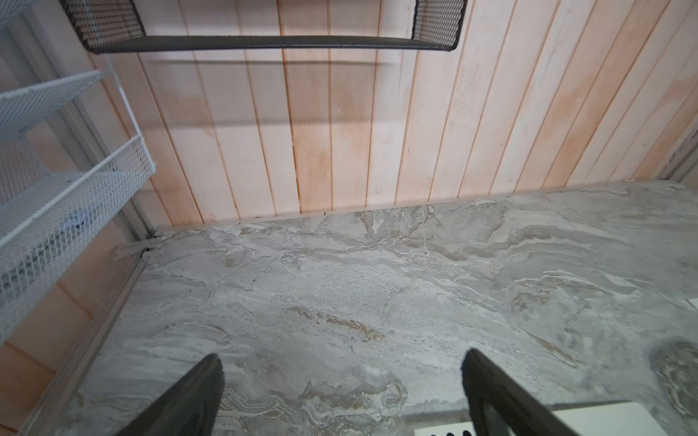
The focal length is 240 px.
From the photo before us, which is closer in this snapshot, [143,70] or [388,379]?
[388,379]

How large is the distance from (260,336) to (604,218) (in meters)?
0.636

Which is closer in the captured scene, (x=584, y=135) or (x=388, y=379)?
(x=388, y=379)

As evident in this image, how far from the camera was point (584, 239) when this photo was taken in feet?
1.375

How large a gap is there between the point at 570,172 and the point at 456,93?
0.373 meters

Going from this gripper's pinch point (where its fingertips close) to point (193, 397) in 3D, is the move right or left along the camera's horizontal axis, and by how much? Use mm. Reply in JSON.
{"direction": "left", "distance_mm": 45}

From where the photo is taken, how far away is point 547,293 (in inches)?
13.24

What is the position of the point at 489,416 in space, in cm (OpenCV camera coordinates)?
(4.8, 5.8, 7.8)

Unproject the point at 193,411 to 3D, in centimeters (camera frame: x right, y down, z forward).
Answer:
(-4.6, 5.4, 7.5)

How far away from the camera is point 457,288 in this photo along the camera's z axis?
34.1cm

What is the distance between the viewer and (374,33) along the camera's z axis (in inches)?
13.96

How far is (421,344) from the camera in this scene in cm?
28.3

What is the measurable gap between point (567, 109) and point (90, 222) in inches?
29.65

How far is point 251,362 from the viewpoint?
0.877 feet

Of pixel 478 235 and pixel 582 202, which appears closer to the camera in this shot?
pixel 478 235

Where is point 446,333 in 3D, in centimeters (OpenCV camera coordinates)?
(12.6, 12.3, 29.2)

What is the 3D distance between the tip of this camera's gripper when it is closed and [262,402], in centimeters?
20.1

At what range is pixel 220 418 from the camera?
0.231 meters

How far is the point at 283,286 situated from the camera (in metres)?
0.342

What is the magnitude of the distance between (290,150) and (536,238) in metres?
0.450

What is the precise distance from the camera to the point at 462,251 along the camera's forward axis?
15.47 inches

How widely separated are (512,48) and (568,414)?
1.557 ft

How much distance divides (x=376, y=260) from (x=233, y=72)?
0.333m

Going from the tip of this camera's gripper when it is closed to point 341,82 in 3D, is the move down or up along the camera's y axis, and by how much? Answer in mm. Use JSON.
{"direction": "up", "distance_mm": 259}

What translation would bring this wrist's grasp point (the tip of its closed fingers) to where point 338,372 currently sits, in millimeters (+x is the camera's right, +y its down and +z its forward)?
(-3, 98, 167)

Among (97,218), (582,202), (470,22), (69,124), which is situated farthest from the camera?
(582,202)

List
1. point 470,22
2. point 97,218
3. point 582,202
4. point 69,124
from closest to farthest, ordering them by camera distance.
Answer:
point 97,218 → point 69,124 → point 470,22 → point 582,202
